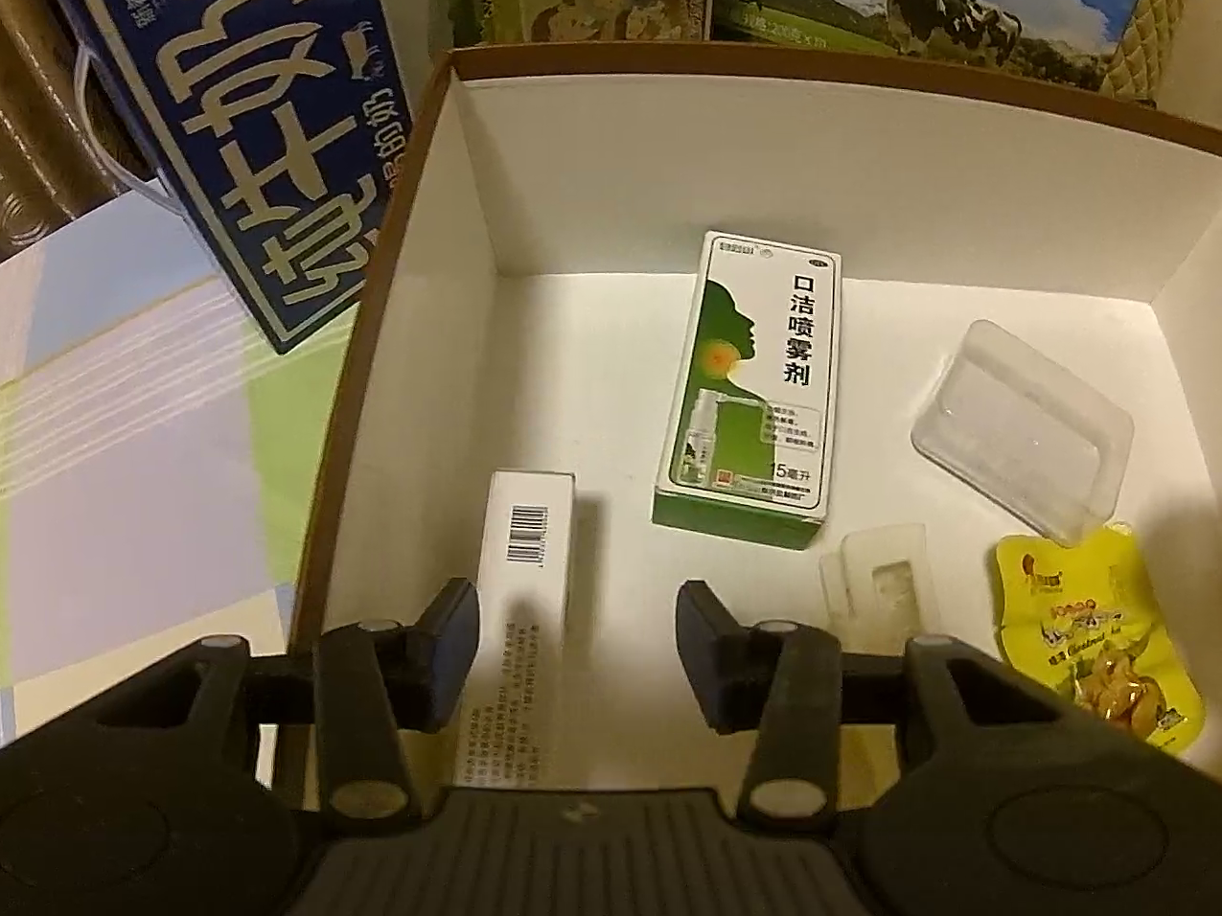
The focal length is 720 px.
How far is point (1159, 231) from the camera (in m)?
0.237
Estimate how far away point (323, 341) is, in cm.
30.0
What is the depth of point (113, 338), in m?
0.311
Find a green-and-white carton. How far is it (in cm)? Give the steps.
Pixel: (753, 407)
Opposite edges: (678, 375), (835, 404)
Apparent size = sqrt((835 - 678)^2 + (404 - 375)^2) = 160 px
Physical size: about 5.5 cm
Depth = focal length * physical size / apparent size = 720 * 5.5 / 160 = 24.8 cm
